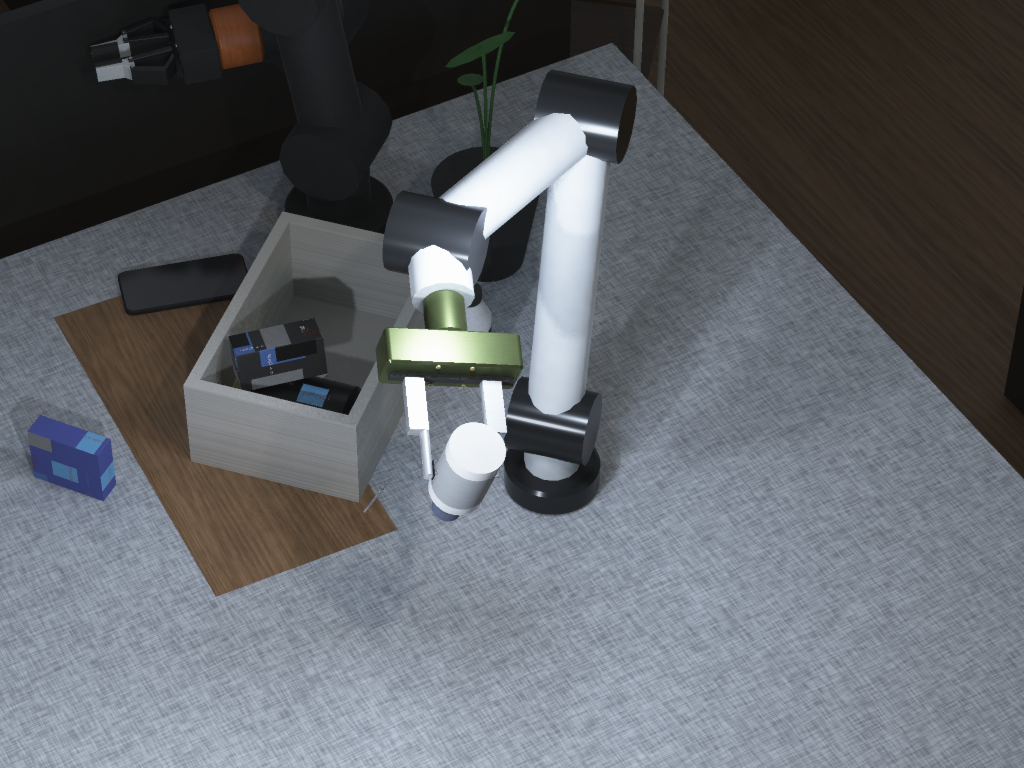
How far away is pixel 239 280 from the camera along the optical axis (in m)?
3.48

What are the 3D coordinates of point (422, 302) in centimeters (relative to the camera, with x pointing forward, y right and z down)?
(289.2, -8.8, -8.0)

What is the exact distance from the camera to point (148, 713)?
3028mm

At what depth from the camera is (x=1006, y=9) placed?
5205 millimetres

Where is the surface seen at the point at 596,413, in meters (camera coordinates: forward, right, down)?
(3.191, 0.092, 0.032)

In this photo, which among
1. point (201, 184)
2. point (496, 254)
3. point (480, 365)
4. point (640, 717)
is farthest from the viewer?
point (201, 184)

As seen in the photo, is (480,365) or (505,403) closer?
(480,365)

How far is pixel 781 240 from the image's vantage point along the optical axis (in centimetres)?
355.0

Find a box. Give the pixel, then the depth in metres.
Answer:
(72, 457), 3.206 metres

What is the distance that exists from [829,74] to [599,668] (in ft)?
7.25

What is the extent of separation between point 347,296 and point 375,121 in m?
0.21

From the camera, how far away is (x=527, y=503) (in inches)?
126.84

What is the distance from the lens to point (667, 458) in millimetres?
3291

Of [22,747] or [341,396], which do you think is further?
[341,396]

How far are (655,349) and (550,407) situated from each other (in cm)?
29.8

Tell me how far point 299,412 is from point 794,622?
0.58 metres

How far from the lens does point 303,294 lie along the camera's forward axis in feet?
11.36

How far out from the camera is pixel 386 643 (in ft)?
10.16
